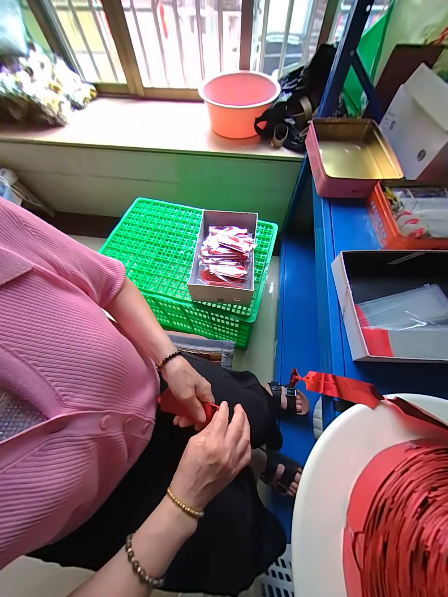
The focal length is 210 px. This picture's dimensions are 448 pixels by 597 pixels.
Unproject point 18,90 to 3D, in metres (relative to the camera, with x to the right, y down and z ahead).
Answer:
(-1.021, -1.035, 1.021)

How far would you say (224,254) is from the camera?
0.69 meters

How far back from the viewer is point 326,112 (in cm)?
68.6

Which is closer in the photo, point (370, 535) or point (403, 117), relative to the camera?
point (370, 535)

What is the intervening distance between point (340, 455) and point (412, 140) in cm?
80.8

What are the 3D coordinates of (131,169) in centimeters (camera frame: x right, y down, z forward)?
(-52.0, -72.9, 115.9)

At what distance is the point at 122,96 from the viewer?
4.253 feet

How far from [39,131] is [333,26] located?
59.13 inches

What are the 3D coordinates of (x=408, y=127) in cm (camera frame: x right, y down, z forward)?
(51.6, -47.8, 57.6)

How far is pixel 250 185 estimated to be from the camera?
113.7cm

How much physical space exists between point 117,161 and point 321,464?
151.0 centimetres

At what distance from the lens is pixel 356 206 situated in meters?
0.56

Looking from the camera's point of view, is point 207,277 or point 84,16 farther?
point 84,16

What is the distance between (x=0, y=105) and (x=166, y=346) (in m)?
1.71

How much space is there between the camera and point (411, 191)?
1.698 feet

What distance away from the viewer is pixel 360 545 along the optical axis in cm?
23.7

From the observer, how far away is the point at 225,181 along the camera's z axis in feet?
3.73

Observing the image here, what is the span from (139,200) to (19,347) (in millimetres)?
958

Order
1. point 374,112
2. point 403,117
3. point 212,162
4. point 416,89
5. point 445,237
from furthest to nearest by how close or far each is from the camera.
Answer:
point 212,162 > point 374,112 > point 403,117 > point 416,89 > point 445,237

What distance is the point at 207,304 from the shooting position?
70.9 cm

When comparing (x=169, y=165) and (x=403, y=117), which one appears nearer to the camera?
(x=403, y=117)

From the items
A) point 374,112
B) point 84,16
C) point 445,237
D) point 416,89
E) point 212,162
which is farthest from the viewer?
point 84,16

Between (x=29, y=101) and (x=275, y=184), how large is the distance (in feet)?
4.38
